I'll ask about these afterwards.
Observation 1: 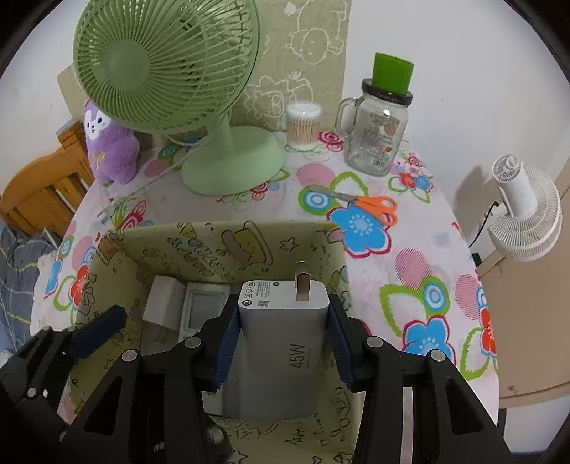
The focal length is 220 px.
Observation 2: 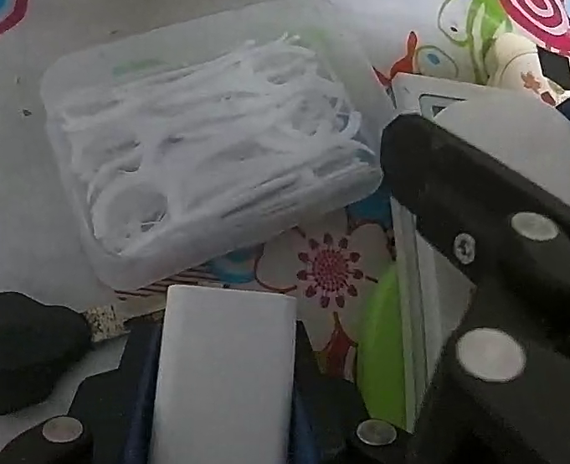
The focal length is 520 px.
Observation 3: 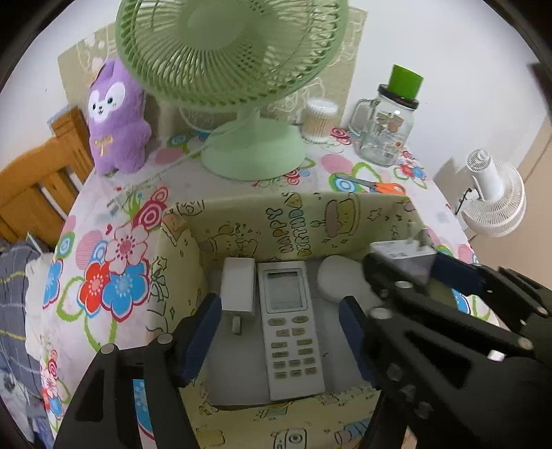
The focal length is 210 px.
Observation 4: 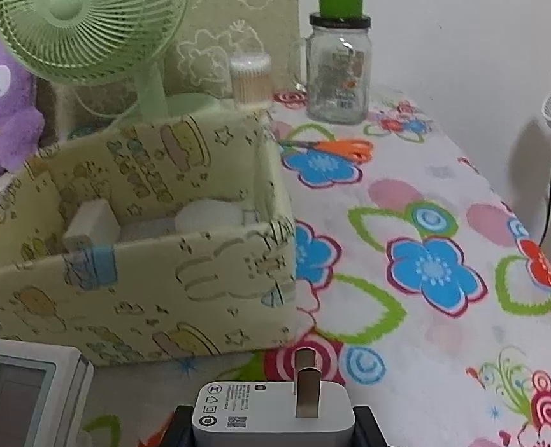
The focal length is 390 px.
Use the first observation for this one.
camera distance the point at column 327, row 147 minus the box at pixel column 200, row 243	7.8 inches
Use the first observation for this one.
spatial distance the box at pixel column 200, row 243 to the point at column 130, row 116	6.2 inches
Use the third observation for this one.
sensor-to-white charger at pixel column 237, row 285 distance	6.3 inches
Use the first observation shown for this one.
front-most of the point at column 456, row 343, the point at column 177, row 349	the point at column 177, row 349
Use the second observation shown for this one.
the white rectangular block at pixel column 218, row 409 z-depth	3.4 inches
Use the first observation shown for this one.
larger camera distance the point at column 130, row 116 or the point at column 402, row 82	the point at column 402, row 82
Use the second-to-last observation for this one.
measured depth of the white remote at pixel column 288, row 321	6.5 inches
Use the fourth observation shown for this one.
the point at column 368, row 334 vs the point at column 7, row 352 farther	the point at column 368, row 334
